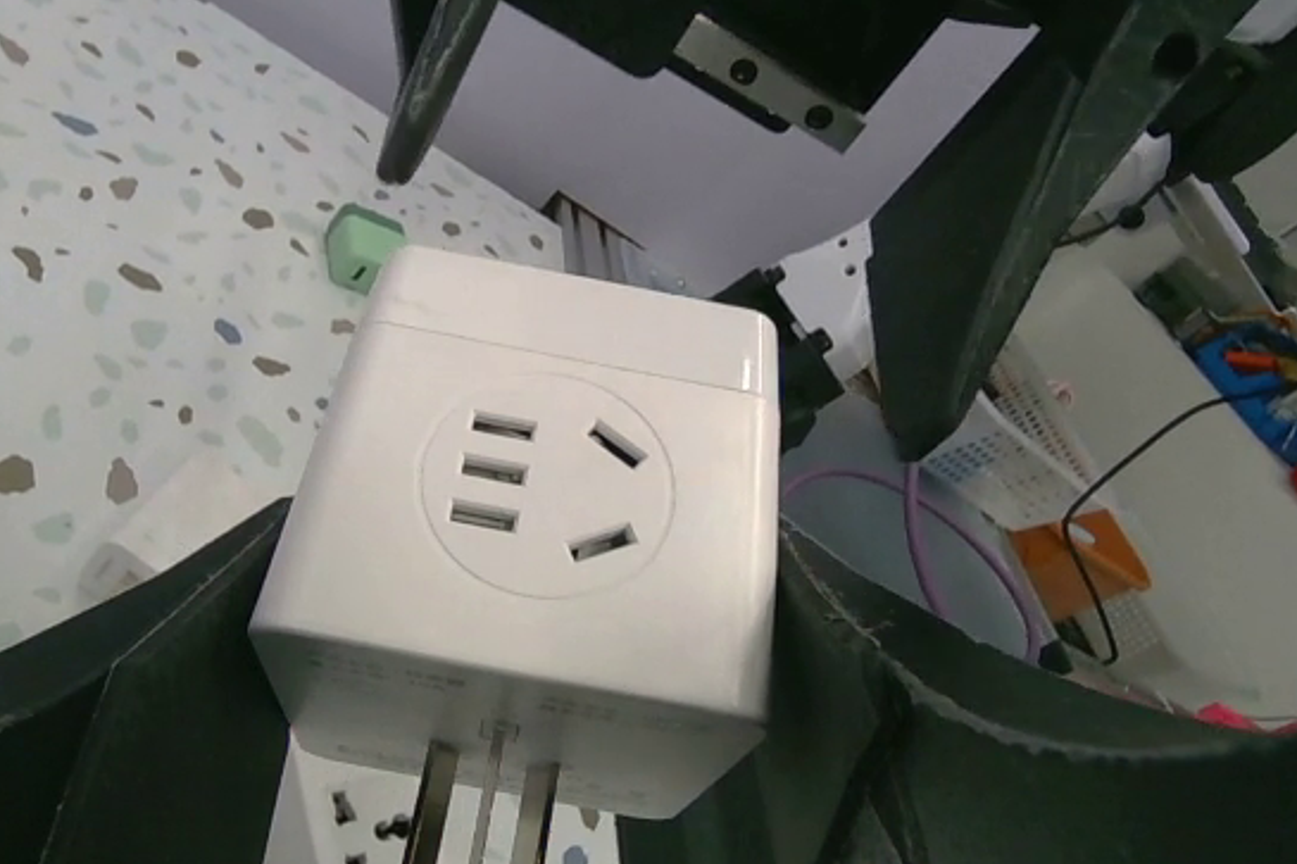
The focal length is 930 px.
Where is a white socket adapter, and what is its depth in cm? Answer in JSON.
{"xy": [522, 567], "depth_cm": 10.5}
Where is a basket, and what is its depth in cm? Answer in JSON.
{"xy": [1014, 460], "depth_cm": 88.7}
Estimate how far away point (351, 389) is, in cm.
11.8
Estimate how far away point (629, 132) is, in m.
0.76
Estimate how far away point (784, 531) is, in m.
0.12
